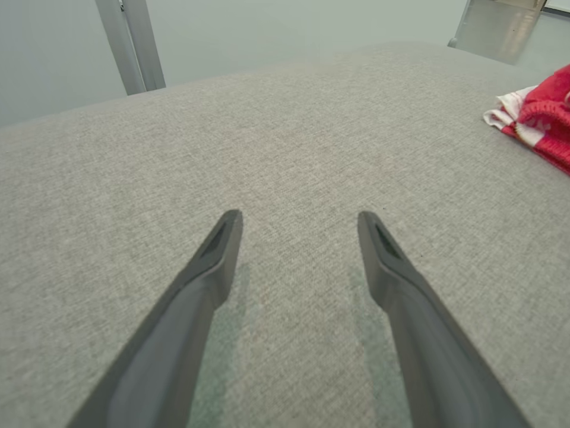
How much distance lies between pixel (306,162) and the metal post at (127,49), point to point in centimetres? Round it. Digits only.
48

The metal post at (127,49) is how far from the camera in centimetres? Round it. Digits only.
48

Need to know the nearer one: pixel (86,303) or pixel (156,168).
pixel (86,303)

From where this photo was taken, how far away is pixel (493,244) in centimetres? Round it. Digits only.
14

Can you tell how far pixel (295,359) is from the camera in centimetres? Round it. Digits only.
10

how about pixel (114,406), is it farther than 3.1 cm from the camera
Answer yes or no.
Yes

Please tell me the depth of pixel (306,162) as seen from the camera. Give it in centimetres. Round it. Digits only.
17

